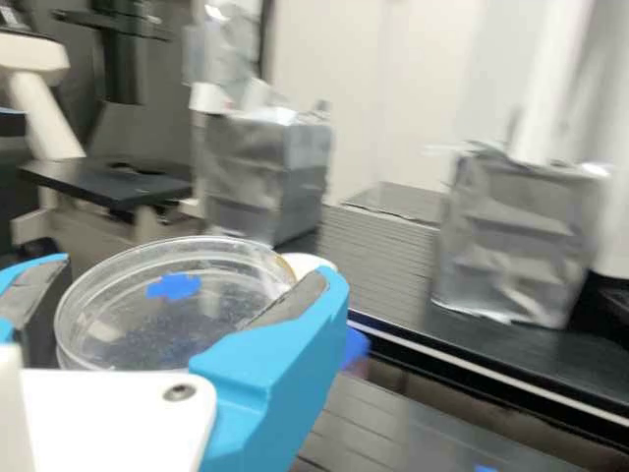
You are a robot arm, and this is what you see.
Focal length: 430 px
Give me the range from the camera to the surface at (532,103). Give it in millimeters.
The camera is 284 mm from the surface at (532,103).
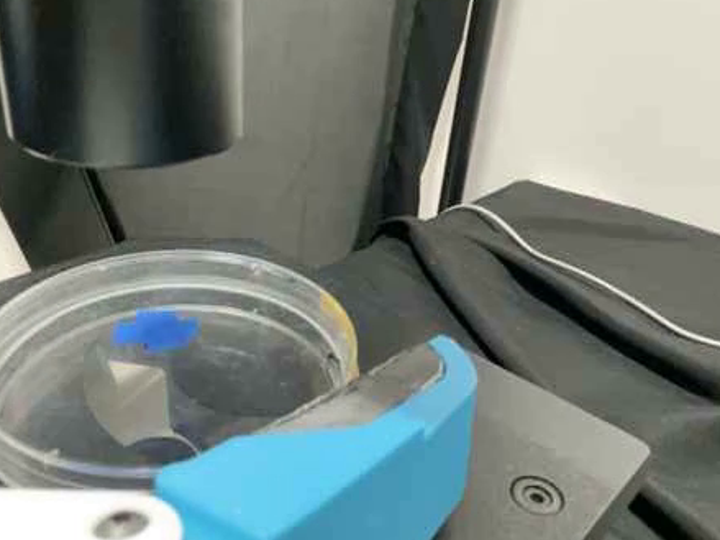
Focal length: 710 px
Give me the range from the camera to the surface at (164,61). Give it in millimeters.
The camera is 129 mm from the surface at (164,61).
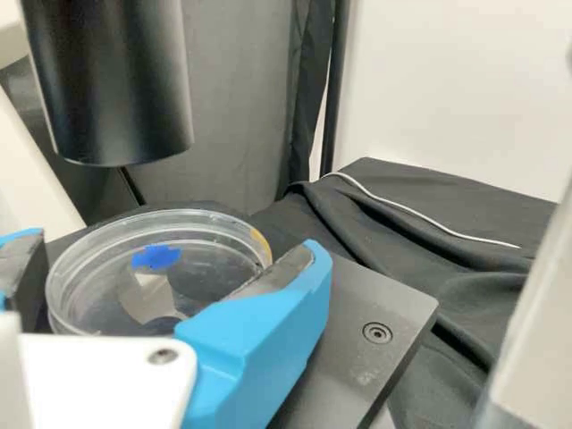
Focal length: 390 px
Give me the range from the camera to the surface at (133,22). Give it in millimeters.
The camera is 108 mm from the surface at (133,22).
